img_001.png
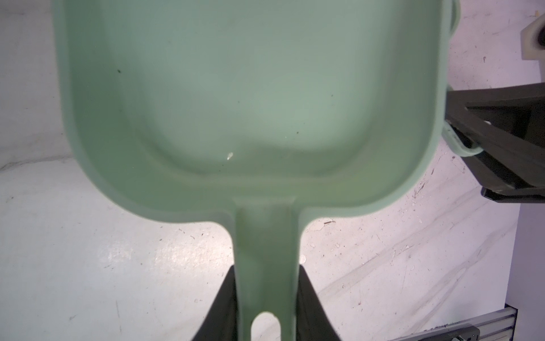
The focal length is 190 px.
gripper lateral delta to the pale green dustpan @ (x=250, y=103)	left by 7 mm
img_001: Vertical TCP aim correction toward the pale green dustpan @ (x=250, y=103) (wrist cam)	up
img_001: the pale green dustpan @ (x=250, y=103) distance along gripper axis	36 mm
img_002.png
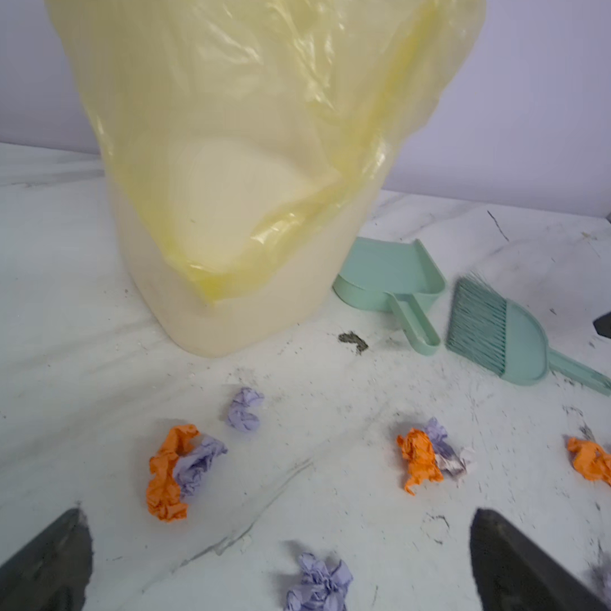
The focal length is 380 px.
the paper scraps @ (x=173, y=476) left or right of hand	left
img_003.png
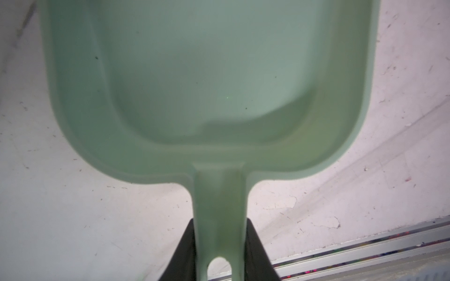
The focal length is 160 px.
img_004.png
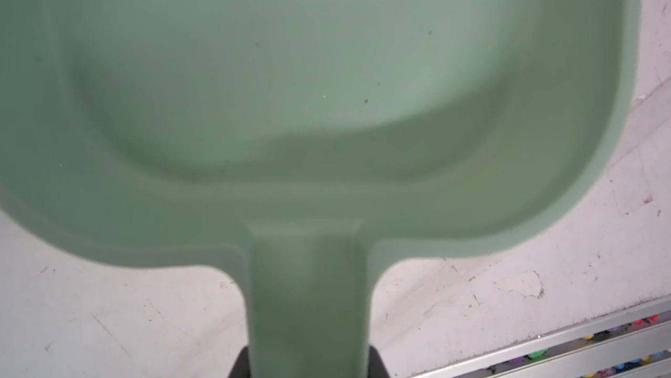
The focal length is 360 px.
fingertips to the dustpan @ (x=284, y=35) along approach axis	38 mm
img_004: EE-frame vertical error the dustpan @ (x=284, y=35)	up by 74 mm
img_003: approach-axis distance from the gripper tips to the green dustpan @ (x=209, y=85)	36 mm
